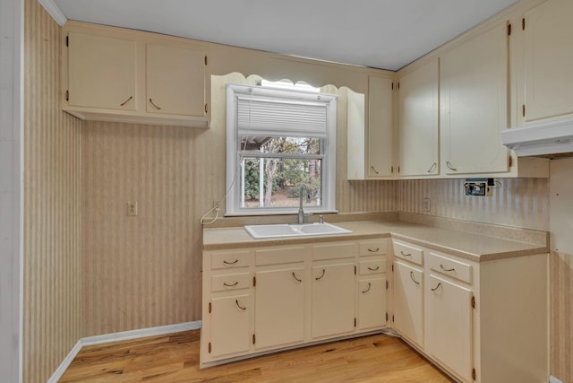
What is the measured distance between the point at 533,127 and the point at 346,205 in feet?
5.47

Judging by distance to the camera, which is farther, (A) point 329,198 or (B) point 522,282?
(A) point 329,198

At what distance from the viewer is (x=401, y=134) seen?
8.77 ft

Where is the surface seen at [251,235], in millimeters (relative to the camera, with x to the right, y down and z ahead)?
(-271, 337, 2154)

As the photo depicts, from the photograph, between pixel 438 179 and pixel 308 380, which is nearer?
pixel 308 380

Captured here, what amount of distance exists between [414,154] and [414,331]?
1443 mm

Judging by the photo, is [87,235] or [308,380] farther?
[87,235]

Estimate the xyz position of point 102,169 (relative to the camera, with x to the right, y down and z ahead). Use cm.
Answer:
(-148, -17, 225)

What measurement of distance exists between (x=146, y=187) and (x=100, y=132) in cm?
55

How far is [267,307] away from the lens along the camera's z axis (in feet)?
6.70

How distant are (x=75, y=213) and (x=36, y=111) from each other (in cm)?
83

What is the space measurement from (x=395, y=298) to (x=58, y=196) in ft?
8.51

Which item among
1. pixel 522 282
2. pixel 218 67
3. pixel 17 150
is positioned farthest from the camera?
pixel 218 67

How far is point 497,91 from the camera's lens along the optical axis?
180cm

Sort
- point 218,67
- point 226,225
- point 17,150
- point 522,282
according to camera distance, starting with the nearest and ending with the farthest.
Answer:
point 17,150, point 522,282, point 218,67, point 226,225

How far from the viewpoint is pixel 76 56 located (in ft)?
6.20

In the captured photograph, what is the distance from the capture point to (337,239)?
220 centimetres

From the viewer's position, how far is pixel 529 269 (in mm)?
1752

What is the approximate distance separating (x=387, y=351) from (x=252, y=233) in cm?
138

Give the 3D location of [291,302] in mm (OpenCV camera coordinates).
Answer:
(37, 829, 2096)

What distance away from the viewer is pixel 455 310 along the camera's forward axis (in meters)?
1.78

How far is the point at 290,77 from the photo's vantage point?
2273 mm

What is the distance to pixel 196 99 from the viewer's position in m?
2.11
